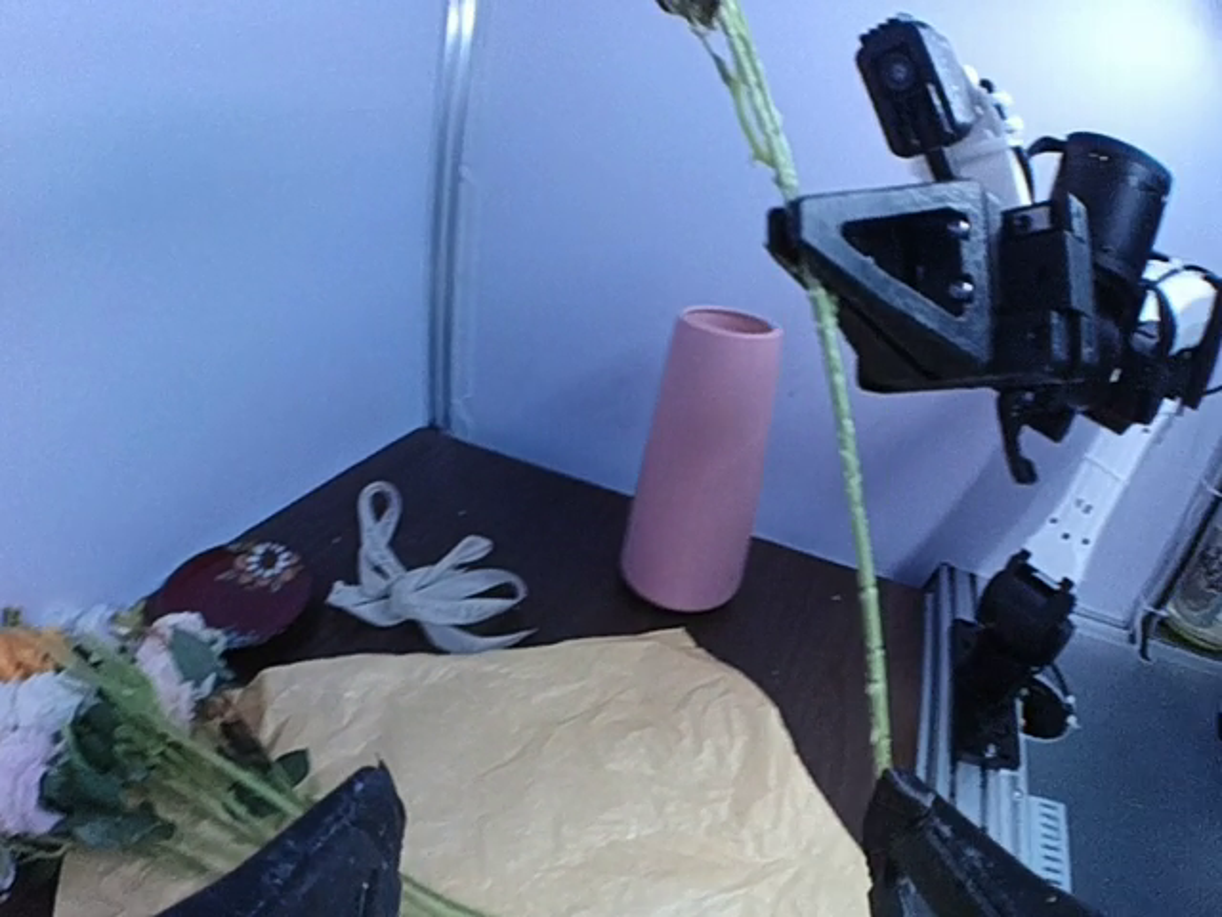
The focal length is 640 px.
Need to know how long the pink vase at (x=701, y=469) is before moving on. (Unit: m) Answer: 0.276
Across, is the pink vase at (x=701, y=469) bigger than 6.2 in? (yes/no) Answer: No.
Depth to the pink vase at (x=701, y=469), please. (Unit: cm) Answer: 53.4
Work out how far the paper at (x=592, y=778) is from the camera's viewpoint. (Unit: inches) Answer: 16.6
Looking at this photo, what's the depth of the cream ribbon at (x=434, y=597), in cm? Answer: 54.6
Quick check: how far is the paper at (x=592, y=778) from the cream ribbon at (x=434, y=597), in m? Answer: 0.220
